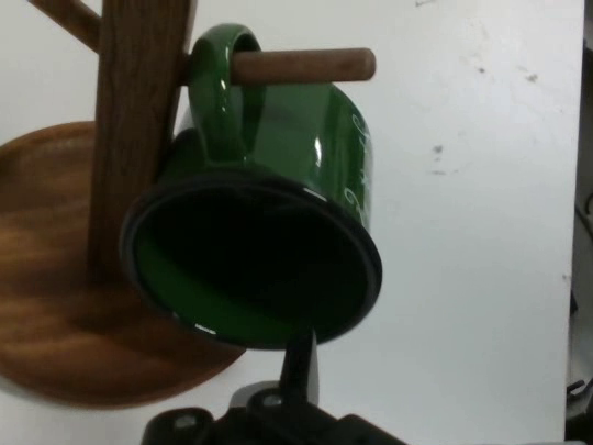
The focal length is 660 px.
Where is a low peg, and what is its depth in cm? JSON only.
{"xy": [302, 66], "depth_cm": 20.4}
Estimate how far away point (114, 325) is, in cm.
29.3
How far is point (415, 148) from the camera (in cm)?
43.1
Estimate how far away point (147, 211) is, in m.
0.216
